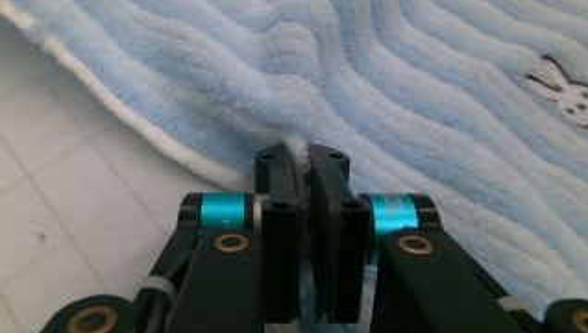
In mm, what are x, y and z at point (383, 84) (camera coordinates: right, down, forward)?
(30, -28, 140)

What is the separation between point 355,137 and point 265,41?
0.04 meters

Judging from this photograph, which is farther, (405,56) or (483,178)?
(405,56)

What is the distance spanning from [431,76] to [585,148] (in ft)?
0.17

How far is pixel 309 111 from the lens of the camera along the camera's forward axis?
113 millimetres

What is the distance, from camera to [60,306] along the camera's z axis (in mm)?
93

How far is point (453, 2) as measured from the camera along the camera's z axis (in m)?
0.18

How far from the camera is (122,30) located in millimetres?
123

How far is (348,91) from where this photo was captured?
13.5 centimetres

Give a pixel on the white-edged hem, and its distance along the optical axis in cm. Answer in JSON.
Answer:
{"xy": [302, 154], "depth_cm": 10.4}

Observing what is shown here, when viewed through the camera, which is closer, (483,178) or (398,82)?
(483,178)

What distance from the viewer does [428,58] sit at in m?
0.15

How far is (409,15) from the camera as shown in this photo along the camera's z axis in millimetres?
170

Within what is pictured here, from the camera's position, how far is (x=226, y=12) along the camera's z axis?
140 millimetres

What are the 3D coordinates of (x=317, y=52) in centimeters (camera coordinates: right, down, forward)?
(0.7, -3.7, 13.2)

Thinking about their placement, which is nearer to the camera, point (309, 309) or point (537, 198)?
point (309, 309)

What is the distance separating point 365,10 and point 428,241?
110 mm

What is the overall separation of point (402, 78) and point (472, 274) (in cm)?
9.2
